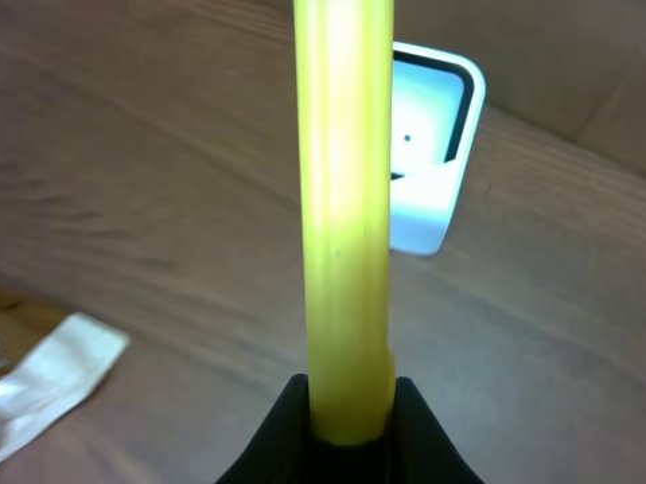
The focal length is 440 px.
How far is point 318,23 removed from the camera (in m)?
0.061

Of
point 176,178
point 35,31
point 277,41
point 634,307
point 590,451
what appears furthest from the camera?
point 35,31

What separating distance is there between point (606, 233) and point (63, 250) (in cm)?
41.6

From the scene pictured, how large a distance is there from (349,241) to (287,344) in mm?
254

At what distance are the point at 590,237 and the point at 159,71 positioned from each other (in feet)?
1.293

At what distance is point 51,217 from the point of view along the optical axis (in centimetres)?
36.5

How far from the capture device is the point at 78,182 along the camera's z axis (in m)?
0.375

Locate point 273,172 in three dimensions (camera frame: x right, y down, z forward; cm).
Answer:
(-3.9, -5.6, 36.0)

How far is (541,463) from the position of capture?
265 mm

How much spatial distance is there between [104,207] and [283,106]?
0.168 m

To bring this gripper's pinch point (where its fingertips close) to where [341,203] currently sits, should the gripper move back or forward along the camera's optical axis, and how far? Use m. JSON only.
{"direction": "back", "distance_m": 0.028}

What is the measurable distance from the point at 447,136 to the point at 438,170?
0.022m

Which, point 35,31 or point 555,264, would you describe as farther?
point 35,31

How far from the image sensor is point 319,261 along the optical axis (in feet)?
0.229

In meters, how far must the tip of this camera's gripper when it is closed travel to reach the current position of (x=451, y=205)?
0.198

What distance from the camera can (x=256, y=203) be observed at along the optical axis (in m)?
0.352

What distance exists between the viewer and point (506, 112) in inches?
14.14

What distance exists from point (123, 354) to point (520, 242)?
0.299 meters

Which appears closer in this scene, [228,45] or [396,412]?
[396,412]

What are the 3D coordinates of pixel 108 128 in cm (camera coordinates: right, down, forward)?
(-18.5, -9.9, 39.3)

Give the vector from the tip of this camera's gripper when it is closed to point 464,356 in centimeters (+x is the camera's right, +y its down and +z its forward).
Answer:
(9.0, 4.5, 19.8)

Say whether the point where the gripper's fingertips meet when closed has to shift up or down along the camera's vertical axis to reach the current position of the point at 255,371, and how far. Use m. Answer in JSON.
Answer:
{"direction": "down", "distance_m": 0.055}

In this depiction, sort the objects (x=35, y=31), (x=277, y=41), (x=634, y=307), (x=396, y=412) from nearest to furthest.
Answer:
(x=396, y=412), (x=634, y=307), (x=277, y=41), (x=35, y=31)

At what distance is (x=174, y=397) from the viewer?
0.305 metres

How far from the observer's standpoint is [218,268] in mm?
335

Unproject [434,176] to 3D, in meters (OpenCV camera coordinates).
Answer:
(0.070, -0.041, 0.268)

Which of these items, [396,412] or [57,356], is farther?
[57,356]
